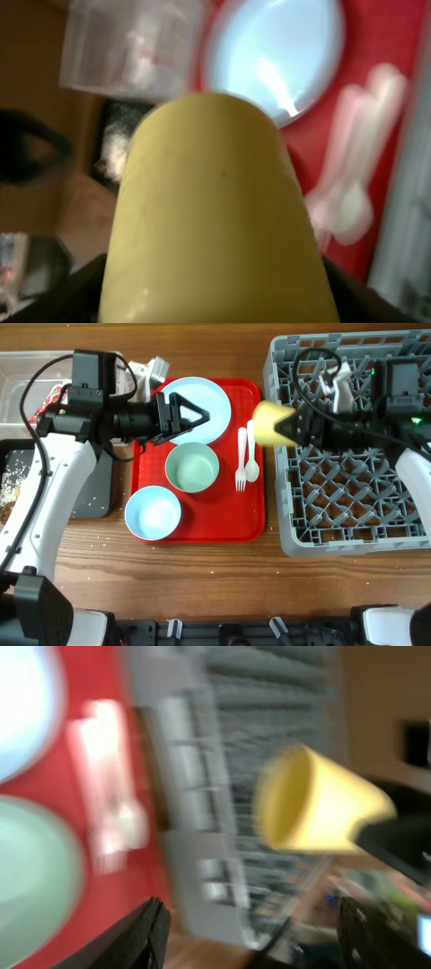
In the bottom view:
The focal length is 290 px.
[request] The cup at (316, 812), relative to the gripper: left side or right side?
[reply] right
[request] How far ahead of your fingertips is the cup at (316, 812), counting only the way the gripper faces? Round it. Spell it out.
[reply] nine centimetres
